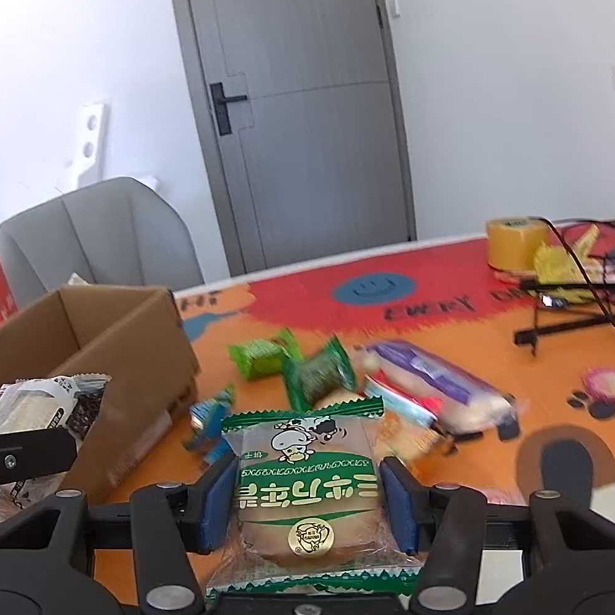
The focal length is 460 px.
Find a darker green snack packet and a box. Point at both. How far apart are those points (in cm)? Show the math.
Darker green snack packet: pixel (310, 379), depth: about 33.5 cm
Box: pixel (127, 334), depth: about 29.8 cm
Gap across the image: about 12.8 cm
Depth gap = 33.5 - 29.8 = 3.7 cm
Straight-line distance = sqrt(gap across the image^2 + depth gap^2) = sqrt(12.8^2 + 3.7^2) = 13.3 cm
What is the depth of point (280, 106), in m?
1.761
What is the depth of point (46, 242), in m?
0.903
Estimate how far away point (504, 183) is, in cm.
118.3
